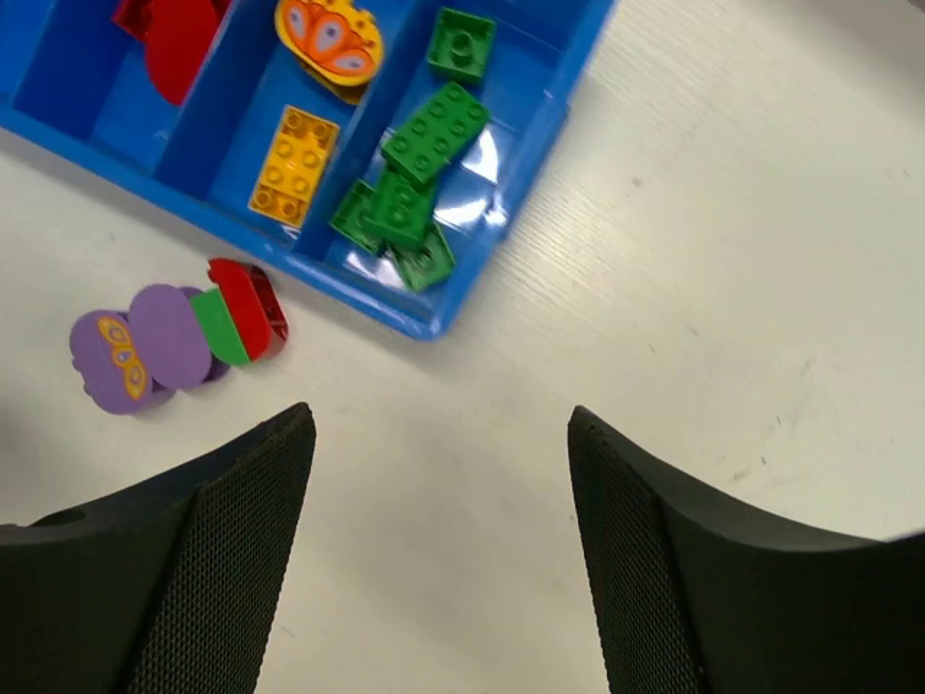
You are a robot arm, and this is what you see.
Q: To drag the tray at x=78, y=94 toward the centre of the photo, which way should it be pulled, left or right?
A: right
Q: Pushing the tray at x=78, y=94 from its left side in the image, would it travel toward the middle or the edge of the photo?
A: the middle
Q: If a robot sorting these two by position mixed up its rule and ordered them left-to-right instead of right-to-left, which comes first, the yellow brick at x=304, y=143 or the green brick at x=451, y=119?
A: the yellow brick
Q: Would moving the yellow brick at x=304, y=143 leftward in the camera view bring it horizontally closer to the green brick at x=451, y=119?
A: no
